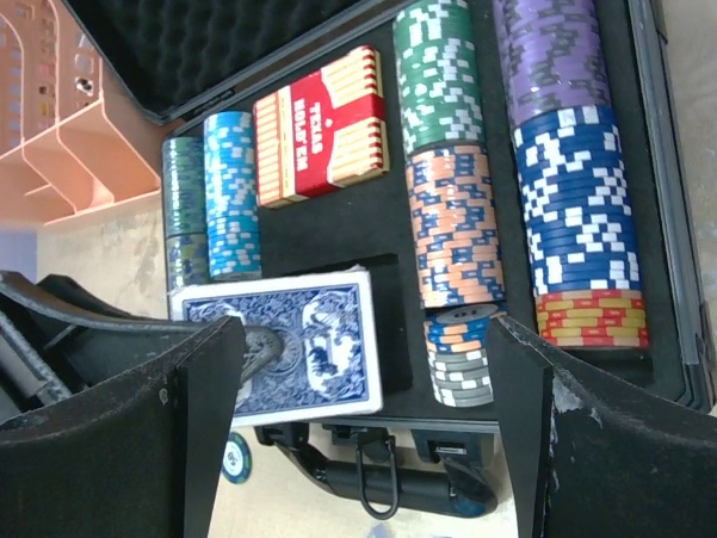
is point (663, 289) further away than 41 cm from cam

Nope.

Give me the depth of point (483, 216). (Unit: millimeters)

It's 217 mm away.

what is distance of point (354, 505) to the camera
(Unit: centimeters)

Around 33.6 cm.

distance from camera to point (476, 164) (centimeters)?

The camera is 22.0 cm from point (476, 164).

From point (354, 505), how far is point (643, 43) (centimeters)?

30.0 cm

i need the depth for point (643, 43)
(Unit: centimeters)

18.8 cm from the camera.

